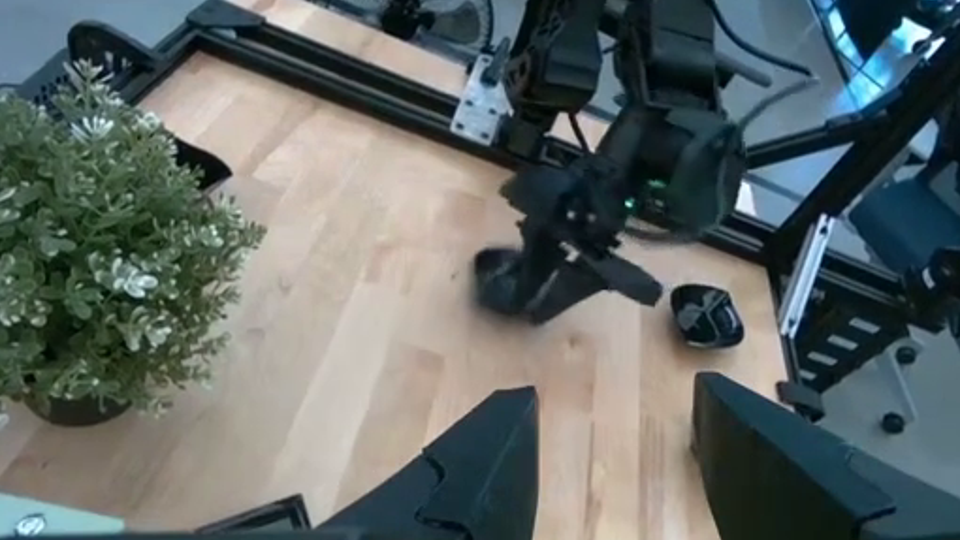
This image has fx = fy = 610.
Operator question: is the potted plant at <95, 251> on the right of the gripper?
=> no
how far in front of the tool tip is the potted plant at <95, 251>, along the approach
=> 17.4 centimeters
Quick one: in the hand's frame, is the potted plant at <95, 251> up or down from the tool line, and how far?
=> 2.5 centimeters down
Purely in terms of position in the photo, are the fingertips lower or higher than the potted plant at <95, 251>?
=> lower
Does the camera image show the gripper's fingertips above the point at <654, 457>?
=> yes
